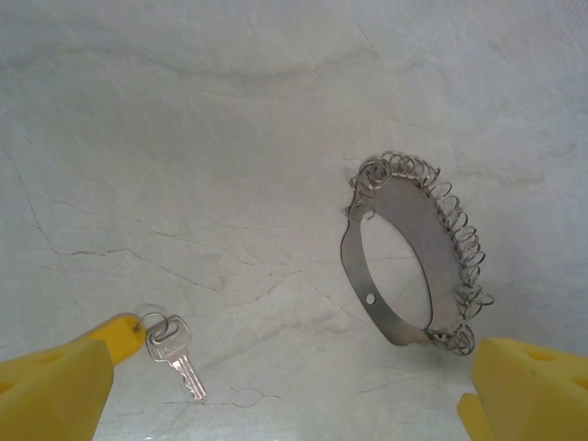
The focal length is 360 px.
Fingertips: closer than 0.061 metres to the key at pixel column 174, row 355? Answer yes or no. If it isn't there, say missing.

no

